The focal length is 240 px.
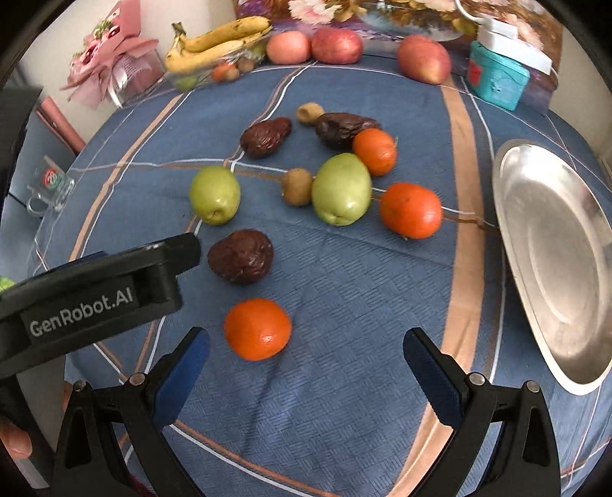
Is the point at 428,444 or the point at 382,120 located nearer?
the point at 428,444

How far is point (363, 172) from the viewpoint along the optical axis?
132 millimetres

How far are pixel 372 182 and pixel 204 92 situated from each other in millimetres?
315

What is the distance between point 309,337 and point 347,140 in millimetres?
142

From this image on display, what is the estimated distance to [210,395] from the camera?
12.3cm

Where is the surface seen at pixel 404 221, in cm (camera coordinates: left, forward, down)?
(-5.5, 12.2, -2.3)

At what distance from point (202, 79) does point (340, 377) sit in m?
0.431

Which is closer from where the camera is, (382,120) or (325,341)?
(325,341)

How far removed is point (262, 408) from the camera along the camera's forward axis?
0.116 m

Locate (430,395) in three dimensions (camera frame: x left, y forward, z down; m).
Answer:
(-0.049, 0.072, 0.052)

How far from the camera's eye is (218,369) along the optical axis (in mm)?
129

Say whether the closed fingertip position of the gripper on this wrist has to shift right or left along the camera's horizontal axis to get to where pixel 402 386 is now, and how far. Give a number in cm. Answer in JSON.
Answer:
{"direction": "right", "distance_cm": 5.4}

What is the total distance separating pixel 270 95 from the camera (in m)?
0.226

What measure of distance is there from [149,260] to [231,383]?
9.7cm

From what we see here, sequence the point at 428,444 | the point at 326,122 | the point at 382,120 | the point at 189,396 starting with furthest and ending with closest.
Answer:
the point at 382,120 > the point at 326,122 > the point at 189,396 > the point at 428,444

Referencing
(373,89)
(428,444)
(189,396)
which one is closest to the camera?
(428,444)

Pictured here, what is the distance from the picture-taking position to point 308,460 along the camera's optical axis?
100mm

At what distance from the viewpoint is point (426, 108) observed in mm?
179

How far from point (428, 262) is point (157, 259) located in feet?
0.466

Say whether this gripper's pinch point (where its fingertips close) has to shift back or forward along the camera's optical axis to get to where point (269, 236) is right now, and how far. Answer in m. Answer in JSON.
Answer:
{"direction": "forward", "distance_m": 0.028}

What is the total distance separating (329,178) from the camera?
0.435 feet

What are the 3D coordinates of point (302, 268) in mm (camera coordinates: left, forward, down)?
(2, 146, 4)

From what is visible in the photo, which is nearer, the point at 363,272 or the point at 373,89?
the point at 363,272

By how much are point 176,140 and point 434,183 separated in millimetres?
281

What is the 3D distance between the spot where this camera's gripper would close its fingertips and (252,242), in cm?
5.6

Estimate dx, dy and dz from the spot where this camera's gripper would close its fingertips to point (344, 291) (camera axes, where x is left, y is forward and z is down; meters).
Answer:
(-0.022, 0.007, -0.019)

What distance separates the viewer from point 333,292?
5.41 inches
